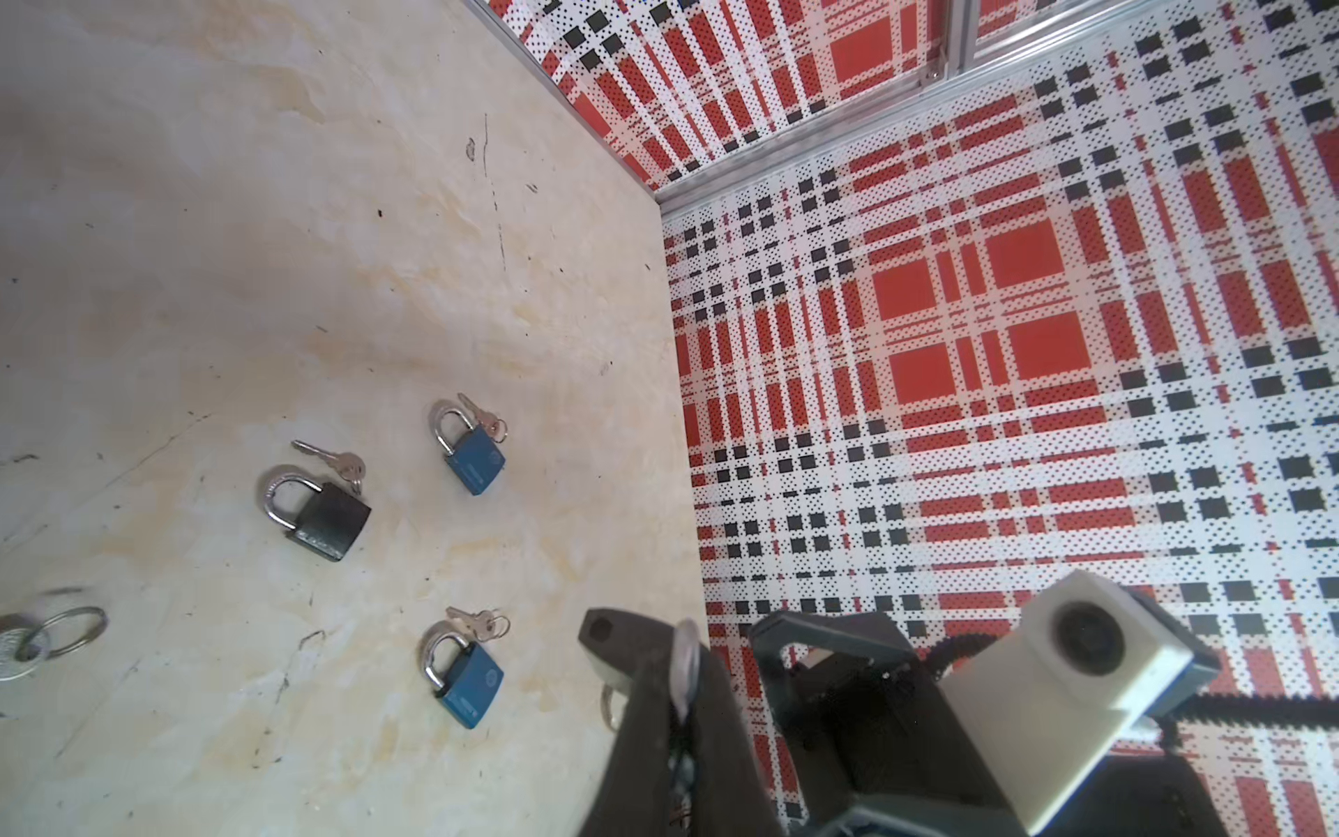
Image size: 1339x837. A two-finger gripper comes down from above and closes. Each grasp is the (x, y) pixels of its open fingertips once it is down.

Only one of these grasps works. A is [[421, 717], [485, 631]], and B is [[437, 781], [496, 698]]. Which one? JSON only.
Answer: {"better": "A", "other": "slips"}

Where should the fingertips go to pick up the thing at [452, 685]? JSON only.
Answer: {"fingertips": [[423, 720], [481, 631]]}

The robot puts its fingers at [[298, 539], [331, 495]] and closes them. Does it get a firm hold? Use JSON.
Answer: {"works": false, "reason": "too_narrow"}

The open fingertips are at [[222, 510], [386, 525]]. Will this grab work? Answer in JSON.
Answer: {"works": true}

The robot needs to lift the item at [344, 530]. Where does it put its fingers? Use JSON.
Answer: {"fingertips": [[274, 561], [340, 470]]}

